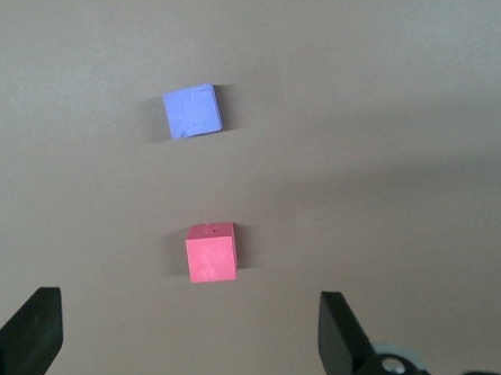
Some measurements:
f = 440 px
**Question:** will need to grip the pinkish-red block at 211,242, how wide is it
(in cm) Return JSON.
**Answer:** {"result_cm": 6.5}

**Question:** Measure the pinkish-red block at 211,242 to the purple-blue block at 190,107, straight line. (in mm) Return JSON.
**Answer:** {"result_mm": 175}

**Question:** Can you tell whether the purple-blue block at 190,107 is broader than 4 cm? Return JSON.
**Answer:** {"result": true}

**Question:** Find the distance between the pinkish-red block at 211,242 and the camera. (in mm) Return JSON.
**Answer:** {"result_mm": 564}

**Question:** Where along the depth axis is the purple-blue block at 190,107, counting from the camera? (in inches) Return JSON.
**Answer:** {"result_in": 21.2}

